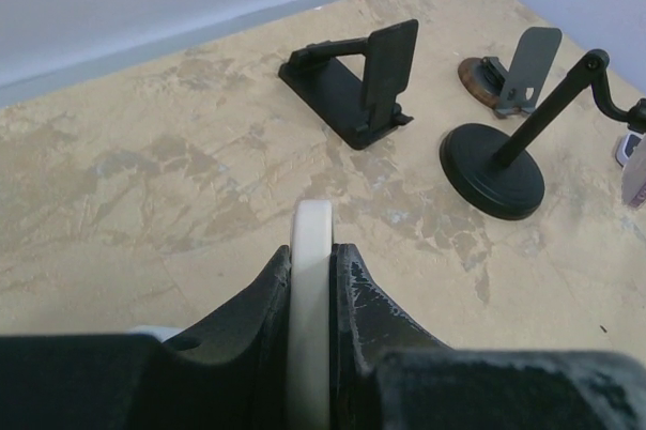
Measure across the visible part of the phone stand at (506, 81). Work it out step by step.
True size ≈ 9.7 cm
Endpoints: (474, 97), (554, 58)
Apparent size = √((554 - 474)² + (97 - 58)²) = 89 px
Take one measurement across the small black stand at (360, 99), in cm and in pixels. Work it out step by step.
True size ≈ 9.2 cm
Endpoints: (346, 40), (372, 143)
Apparent size = √((372 - 346)² + (143 - 40)²) = 106 px
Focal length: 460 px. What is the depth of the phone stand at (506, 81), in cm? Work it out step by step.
Distance = focal length × true size / apparent size = 460 × 9.7 / 89 = 50.1 cm
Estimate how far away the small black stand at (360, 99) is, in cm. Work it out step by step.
Distance = focal length × true size / apparent size = 460 × 9.2 / 106 = 39.9 cm
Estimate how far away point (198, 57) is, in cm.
41.3
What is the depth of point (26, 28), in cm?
32.3
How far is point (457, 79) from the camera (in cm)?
55.4
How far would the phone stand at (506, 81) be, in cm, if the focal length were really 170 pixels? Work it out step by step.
Distance = focal length × true size / apparent size = 170 × 9.7 / 89 = 18.5 cm
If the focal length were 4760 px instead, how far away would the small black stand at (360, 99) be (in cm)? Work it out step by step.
Distance = focal length × true size / apparent size = 4760 × 9.2 / 106 = 413.1 cm
